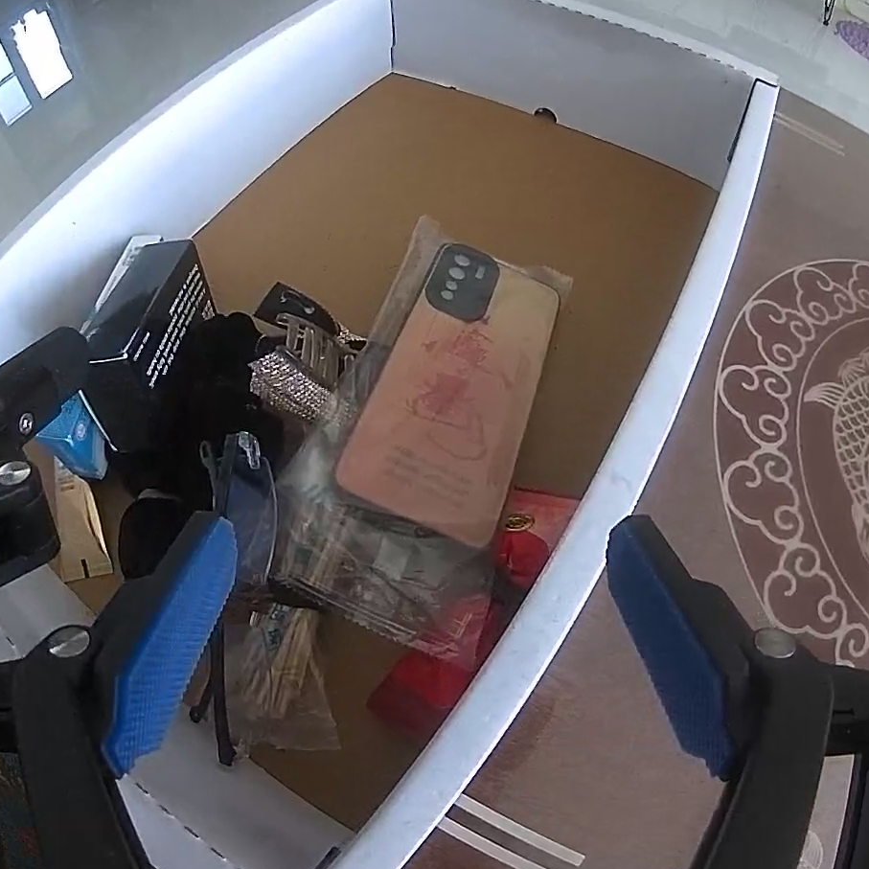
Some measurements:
Query: Am I right that the phone case is wider than 1 in?
Result: yep
Query: Estimate how far the black box at (153, 298) lies from the phone case at (430, 453) in the physical scene.
Result: about 5.4 in
